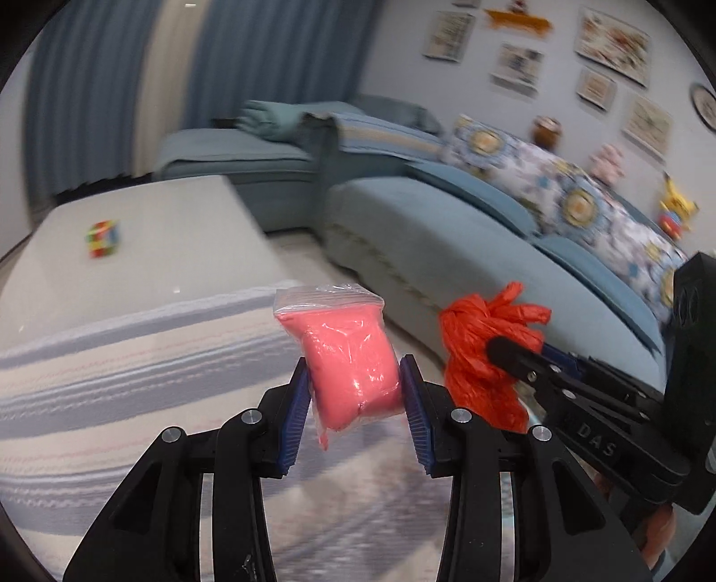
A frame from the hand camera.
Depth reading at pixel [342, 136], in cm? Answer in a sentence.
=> Seen from the camera, pixel [342, 136] lies at a depth of 94.7 centimeters.
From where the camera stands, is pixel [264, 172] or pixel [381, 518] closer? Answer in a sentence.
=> In the depth comparison of pixel [264, 172] and pixel [381, 518], the closer one is pixel [381, 518].
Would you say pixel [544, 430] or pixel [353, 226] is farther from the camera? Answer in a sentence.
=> Measured from the camera, the farther of pixel [544, 430] and pixel [353, 226] is pixel [353, 226].
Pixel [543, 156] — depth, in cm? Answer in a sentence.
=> Relative to the camera, pixel [543, 156] sits at a depth of 92.7 centimeters.
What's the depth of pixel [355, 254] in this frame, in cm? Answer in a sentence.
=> Seen from the camera, pixel [355, 254] lies at a depth of 111.4 centimeters.
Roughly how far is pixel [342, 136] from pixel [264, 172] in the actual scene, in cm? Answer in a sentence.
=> The straight-line distance between pixel [342, 136] and pixel [264, 172] is 35.8 centimeters.
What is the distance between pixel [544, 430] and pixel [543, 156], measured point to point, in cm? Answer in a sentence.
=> Taking depth into account, pixel [544, 430] and pixel [543, 156] are 135.4 centimeters apart.
